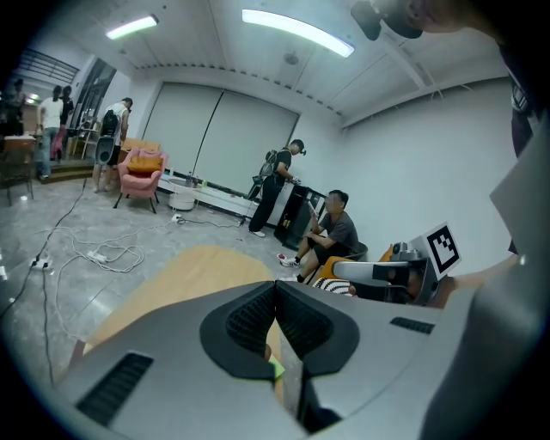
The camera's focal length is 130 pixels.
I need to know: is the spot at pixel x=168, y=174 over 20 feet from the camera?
Nope.

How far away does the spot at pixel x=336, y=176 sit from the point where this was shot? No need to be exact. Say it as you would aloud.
Nine feet.

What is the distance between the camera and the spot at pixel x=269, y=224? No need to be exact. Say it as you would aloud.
Ten feet.

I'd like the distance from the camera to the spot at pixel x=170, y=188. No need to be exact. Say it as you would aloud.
Eight feet.

